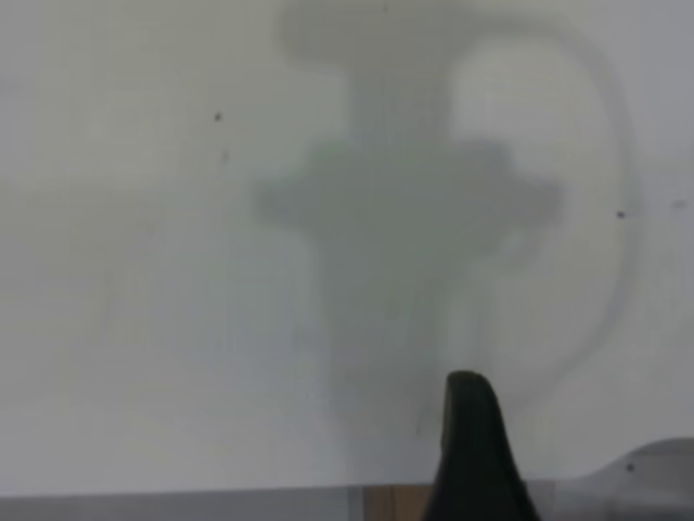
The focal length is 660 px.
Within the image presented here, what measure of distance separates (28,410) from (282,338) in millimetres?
171

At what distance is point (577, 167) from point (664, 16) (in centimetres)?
8.0

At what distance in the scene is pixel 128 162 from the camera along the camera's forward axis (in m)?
0.366

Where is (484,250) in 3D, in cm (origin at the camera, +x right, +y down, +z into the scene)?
(7.1, -1.0, 36.3)

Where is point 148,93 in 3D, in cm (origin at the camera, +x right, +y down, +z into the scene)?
(-10.9, -9.2, 35.3)

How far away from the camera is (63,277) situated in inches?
15.35

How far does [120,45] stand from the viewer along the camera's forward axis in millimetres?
346

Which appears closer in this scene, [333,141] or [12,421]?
[333,141]

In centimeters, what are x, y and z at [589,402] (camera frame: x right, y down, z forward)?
(13.5, 7.7, 38.4)

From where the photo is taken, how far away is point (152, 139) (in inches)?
14.19

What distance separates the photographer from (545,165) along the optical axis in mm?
346

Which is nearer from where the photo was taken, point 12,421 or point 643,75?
point 643,75

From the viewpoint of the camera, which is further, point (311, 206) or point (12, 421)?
point (12, 421)

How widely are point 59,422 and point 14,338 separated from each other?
0.060 metres

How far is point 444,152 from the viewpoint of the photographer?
0.349 meters

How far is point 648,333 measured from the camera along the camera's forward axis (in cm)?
36.8

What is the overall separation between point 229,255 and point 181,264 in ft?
0.094

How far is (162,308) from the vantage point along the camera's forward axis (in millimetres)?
390

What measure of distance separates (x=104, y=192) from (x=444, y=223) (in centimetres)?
18.9

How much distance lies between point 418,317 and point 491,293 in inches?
1.70

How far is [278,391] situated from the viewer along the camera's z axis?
1.311ft
